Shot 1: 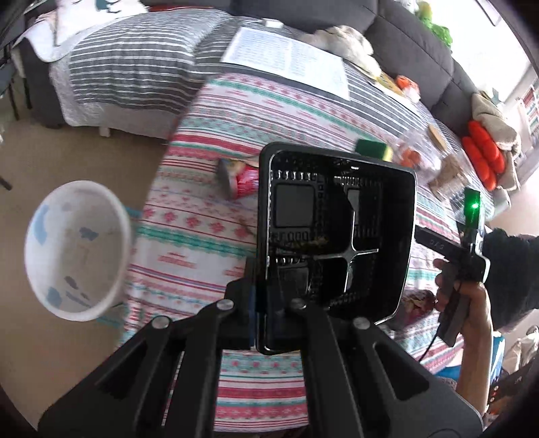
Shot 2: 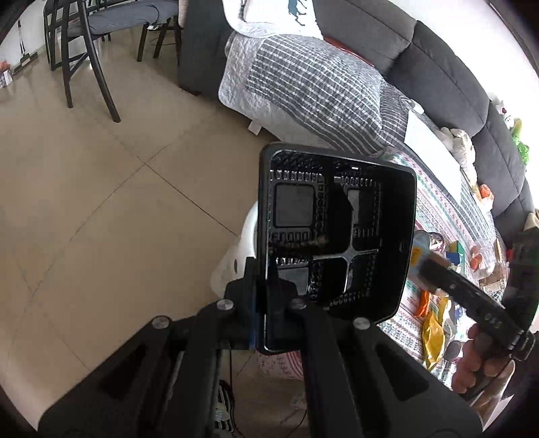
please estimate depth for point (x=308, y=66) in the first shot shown 38.3 centimeters.
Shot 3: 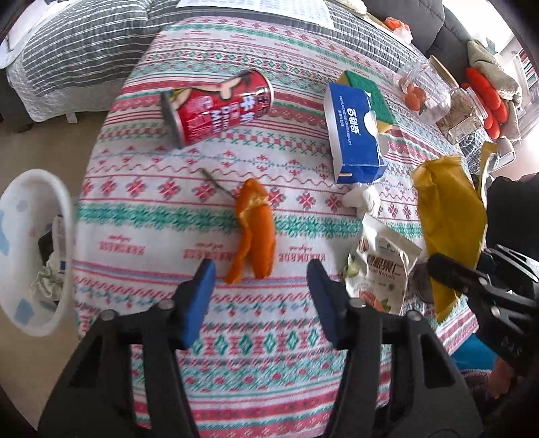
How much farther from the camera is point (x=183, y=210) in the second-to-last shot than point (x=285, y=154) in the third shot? 36.4 centimeters.
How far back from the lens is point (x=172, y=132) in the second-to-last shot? 64.9 centimeters.
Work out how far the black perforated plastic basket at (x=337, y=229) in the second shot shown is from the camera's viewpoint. 12.1 centimeters.
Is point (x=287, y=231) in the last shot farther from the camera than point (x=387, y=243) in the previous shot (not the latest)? Yes.
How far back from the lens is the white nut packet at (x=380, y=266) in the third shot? 16.3 centimeters.
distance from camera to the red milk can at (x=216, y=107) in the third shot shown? 13.1 centimeters.
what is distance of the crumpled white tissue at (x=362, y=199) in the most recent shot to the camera 16.8 centimeters.
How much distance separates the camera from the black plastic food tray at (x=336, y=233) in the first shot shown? 12.2 centimeters.
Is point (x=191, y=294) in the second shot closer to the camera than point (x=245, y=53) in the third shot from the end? No.
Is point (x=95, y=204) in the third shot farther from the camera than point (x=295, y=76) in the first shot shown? No.
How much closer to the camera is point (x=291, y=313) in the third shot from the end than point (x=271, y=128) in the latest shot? 11.8 centimeters.
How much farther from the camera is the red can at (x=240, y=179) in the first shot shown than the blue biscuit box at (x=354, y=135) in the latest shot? 3.5 centimeters.
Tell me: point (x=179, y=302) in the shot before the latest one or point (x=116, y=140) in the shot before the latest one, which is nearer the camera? Point (x=179, y=302) in the shot before the latest one.
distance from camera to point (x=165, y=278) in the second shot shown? 45.7 centimeters.
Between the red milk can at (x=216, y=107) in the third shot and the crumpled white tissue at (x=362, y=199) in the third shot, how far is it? 14.1 centimeters.
